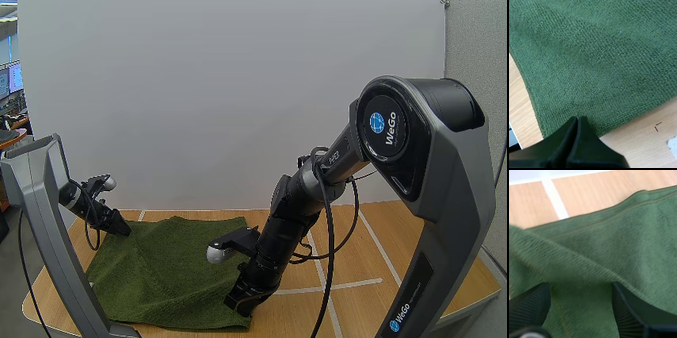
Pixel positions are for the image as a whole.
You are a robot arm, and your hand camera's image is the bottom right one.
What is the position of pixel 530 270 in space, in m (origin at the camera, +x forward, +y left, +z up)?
(0.123, 0.056, -0.015)

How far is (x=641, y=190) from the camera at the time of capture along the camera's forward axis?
0.20 meters

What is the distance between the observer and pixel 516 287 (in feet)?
0.39

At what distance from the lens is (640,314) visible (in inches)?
2.42

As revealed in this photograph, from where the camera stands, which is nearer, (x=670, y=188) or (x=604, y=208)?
(x=604, y=208)

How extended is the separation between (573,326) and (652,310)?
82 mm

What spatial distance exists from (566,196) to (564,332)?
149 mm

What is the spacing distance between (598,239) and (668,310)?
0.398ft

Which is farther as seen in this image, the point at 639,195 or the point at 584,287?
the point at 639,195

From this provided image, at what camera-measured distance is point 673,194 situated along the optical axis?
220 mm

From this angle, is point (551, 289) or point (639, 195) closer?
point (551, 289)

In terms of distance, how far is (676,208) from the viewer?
214 millimetres

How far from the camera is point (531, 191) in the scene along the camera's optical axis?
0.516 ft

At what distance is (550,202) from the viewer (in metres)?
0.16

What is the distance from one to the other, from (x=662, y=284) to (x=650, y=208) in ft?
0.36

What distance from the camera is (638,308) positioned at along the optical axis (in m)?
0.07

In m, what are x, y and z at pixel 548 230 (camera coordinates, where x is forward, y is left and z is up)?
(0.147, 0.048, 0.025)
